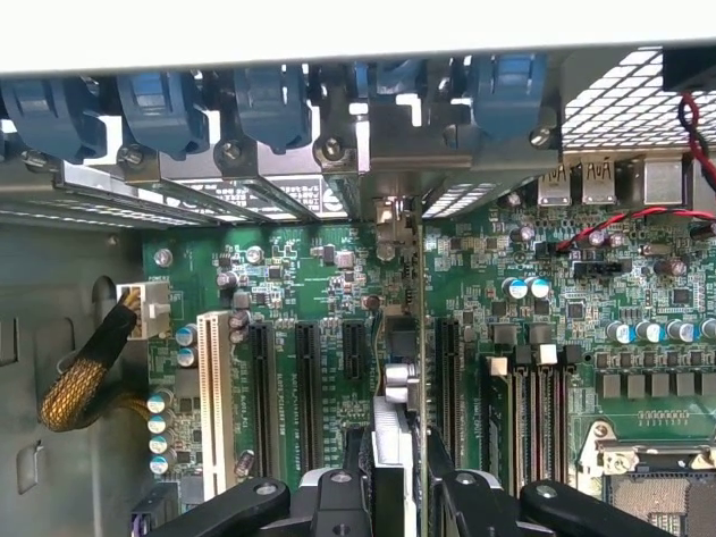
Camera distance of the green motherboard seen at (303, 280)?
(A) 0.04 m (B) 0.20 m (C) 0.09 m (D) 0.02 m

(B)

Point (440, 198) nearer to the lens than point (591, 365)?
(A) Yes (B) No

(A)

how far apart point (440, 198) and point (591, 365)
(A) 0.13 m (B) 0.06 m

(A)

